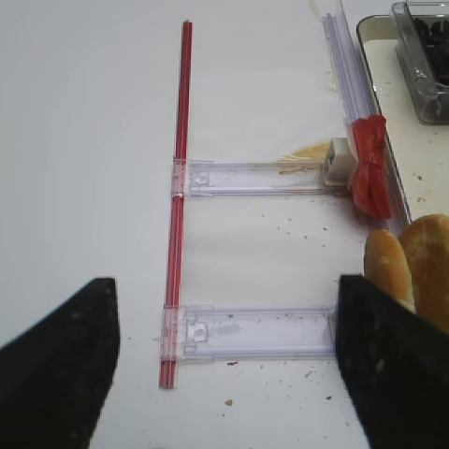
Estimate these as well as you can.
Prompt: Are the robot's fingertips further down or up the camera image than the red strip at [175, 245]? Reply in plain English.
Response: In the camera image, the robot's fingertips appear further down.

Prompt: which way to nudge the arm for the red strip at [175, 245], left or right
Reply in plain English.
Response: Hmm, left.

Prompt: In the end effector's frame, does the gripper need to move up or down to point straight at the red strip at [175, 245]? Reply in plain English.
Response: Shift down.

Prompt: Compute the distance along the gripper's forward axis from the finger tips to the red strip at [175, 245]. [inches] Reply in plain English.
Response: 9.0 inches ahead.

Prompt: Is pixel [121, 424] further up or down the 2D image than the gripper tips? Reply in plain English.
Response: Pixel [121, 424] is further down in the 2D image.

